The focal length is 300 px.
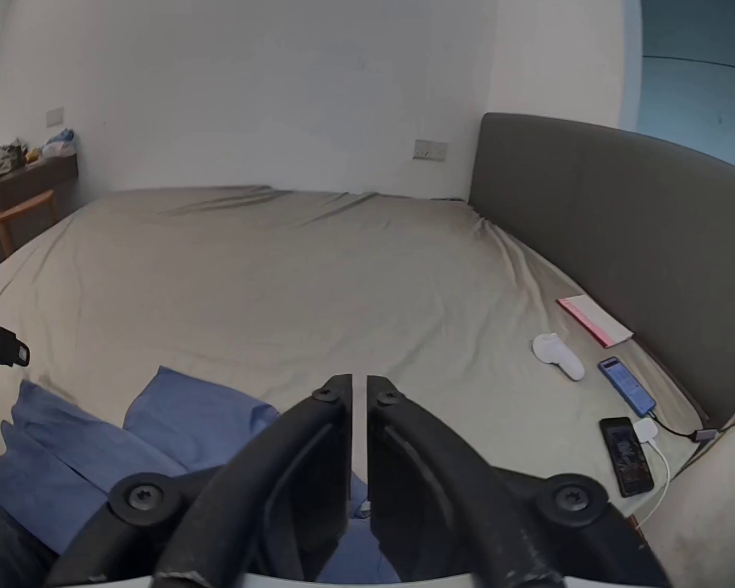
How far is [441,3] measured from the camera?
36.55 inches

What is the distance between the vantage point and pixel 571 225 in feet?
2.642

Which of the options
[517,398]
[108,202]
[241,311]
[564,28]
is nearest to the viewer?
[517,398]

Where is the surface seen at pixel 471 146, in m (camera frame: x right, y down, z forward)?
(0.555, -0.760, 1.367)

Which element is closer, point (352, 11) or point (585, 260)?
point (585, 260)

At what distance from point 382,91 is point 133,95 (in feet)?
4.188

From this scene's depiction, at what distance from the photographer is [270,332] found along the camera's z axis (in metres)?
0.540

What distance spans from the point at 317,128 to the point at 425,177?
1.978 feet

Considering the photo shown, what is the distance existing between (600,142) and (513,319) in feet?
1.973

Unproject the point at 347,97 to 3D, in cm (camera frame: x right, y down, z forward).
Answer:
(-8.7, -89.7, 116.0)

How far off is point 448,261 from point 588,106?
0.736 m

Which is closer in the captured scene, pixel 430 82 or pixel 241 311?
pixel 241 311

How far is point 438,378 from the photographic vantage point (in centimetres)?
49.1

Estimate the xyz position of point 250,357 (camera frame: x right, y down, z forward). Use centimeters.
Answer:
(-19.8, 11.3, 48.0)

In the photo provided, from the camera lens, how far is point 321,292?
66.8 cm

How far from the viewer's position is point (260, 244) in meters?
0.837

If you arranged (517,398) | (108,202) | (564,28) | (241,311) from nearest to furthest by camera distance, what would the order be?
(517,398) → (241,311) → (564,28) → (108,202)

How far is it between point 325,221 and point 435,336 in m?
0.645

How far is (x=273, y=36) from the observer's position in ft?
3.080

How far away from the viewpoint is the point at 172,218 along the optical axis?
939 millimetres

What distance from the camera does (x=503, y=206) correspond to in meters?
1.171

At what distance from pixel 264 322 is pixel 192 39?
138.6cm

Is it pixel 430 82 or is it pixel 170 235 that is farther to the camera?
pixel 430 82
